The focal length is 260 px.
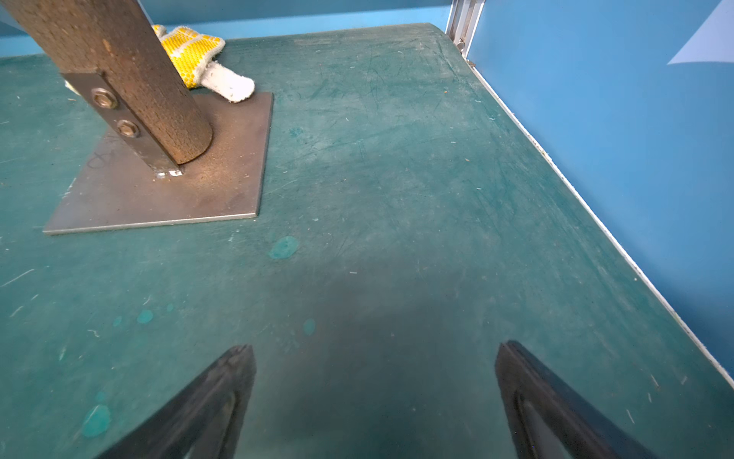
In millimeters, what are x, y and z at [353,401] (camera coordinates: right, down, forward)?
(-7, 91, 139)

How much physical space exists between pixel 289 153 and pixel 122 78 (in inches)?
4.51

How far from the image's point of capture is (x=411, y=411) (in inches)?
5.43

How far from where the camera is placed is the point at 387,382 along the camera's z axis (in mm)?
144

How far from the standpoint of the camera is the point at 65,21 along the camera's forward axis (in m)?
0.125

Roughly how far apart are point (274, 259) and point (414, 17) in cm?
39.9

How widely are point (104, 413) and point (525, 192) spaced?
0.313m

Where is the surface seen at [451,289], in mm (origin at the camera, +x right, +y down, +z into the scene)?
(58, 44, 175)

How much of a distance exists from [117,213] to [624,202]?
1.323 ft

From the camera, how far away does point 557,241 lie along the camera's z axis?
0.665 feet

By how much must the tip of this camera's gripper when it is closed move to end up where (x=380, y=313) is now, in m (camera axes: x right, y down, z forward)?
(0.008, 0.005, 0.069)

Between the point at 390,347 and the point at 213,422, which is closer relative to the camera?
the point at 213,422

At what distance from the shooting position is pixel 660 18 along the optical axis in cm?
18.5

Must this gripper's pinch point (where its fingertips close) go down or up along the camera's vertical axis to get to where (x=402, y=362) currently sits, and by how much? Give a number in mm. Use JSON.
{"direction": "down", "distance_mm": 27}

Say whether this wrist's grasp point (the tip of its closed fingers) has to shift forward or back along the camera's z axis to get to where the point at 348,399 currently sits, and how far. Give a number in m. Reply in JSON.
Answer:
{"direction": "forward", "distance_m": 0.044}

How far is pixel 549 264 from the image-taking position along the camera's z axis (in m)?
0.191

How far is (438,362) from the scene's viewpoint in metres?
0.151

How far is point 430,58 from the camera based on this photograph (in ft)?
1.145

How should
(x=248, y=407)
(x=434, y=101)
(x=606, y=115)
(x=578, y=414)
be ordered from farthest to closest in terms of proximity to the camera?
(x=434, y=101)
(x=606, y=115)
(x=248, y=407)
(x=578, y=414)

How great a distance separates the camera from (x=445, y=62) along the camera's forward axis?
0.347 metres

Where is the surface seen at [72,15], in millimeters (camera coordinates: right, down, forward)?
(-143, -92, 124)

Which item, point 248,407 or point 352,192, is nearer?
point 248,407

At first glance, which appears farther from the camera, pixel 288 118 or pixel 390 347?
pixel 288 118

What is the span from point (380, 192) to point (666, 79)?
0.727 ft

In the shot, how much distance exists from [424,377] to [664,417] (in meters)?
0.133

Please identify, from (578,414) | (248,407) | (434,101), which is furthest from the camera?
(434,101)

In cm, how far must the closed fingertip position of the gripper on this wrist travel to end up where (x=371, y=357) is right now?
6.1
